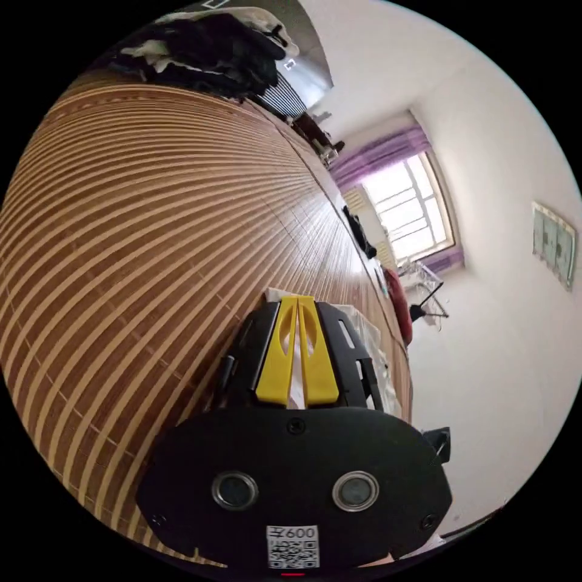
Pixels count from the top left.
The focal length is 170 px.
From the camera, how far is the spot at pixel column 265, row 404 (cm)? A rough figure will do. about 6 cm
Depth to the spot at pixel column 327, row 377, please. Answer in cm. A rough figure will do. about 7 cm
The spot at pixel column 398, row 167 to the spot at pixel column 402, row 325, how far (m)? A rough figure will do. about 3.53 m
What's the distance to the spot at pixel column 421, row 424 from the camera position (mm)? about 1760 mm
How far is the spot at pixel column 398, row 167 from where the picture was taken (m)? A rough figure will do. about 2.64 m
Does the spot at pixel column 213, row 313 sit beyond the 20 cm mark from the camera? no
